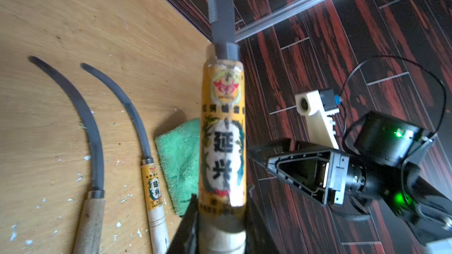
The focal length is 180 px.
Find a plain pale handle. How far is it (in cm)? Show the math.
Location: (86, 249)
Opposite edges: (78, 229), (100, 233)
Apparent size = sqrt((100 - 78)^2 + (233 - 229)^2) = 22 px
Real size ≈ 2.3 cm
Distance from the camera = focal length * real size / apparent size = 180 * 2.3 / 22 = 18.8 cm
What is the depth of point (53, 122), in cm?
20.3
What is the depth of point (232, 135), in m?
0.068
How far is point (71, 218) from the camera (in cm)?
19.4
